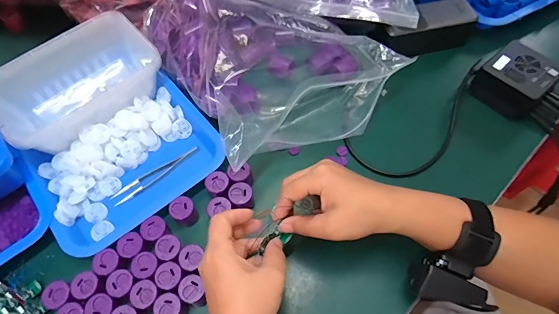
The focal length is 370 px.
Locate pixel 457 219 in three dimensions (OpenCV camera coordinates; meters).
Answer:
(0.164, 0.059, 0.352)

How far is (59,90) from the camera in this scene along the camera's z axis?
538 mm

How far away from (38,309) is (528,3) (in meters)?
0.779

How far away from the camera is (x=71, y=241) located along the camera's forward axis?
0.414 meters

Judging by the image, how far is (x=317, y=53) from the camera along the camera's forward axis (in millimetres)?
535

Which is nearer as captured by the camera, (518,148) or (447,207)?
(447,207)

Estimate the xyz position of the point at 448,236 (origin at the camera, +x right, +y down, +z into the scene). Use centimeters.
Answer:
(15.6, 7.4, 35.2)

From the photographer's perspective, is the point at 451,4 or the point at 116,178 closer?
the point at 116,178

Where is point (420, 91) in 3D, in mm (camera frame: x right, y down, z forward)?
(207, -97, 559)

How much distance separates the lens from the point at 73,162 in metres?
0.451

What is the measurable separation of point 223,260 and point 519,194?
4.277 ft

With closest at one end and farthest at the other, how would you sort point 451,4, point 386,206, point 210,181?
point 386,206
point 210,181
point 451,4

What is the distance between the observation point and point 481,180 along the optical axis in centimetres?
50.3

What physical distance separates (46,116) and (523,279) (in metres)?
0.620

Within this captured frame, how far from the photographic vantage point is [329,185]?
13.56 inches

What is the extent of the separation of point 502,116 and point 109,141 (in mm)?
525

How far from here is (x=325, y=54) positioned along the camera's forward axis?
53.5 centimetres

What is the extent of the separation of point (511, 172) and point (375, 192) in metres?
0.253

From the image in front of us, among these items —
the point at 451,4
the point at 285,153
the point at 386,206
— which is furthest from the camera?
the point at 451,4

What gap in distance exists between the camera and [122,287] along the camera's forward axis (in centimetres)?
38.1

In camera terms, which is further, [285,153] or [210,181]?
[285,153]

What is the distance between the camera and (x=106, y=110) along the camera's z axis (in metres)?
0.496

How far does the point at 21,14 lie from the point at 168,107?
36.8cm
